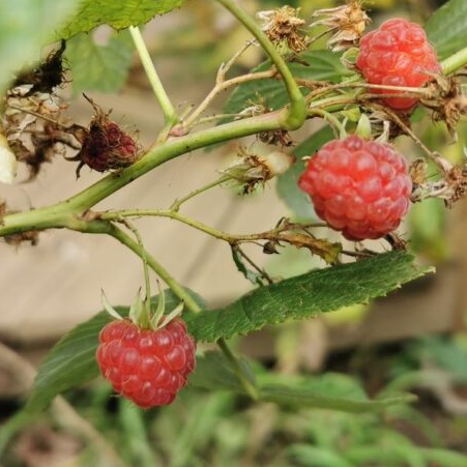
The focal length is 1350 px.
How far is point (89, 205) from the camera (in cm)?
22.9
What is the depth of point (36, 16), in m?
0.163
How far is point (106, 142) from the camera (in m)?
0.234
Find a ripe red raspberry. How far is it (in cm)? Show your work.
Position in the image: (357, 186)
Edges: (309, 161), (405, 213)
Apparent span = sqrt((405 - 309)**2 + (213 - 161)**2) = 109 px
True span ~ 1.8 cm
Depth = focal length * true span / apparent span = 1350 * 1.8 / 109 = 22.3 cm
